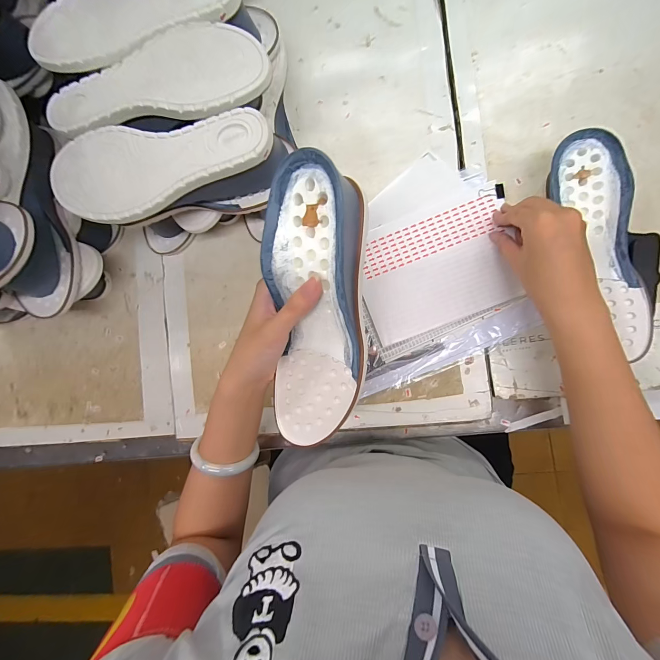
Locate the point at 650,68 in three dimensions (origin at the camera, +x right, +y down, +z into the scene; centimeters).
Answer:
(39.3, -32.1, 36.8)

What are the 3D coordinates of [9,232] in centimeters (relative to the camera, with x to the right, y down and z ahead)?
(-32.9, -10.1, 30.8)

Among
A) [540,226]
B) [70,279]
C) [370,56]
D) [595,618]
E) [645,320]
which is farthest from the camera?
[370,56]

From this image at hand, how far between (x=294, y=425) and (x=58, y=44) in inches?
18.31

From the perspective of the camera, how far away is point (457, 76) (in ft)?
1.312

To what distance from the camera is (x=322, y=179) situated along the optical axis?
0.662 ft

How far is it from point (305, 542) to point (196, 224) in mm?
360

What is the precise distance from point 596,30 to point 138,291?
702 mm

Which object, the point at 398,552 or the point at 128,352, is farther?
the point at 128,352

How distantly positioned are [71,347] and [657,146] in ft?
2.733

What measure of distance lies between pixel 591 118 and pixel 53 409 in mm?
850

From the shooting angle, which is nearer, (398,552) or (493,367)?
(398,552)

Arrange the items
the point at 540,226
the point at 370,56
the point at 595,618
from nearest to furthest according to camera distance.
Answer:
the point at 595,618, the point at 540,226, the point at 370,56

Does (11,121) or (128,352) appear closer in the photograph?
(11,121)

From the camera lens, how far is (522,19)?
38.9 centimetres

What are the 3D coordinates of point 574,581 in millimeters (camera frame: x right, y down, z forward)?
(149, 153, 183)

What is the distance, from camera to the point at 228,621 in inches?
7.01

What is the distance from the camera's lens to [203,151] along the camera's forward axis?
29.1 cm

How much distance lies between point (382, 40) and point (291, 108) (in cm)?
15.4

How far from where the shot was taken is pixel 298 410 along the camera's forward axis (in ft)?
0.980

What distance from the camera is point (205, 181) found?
296mm

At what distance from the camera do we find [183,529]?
32.9 cm

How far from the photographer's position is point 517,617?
0.163 meters
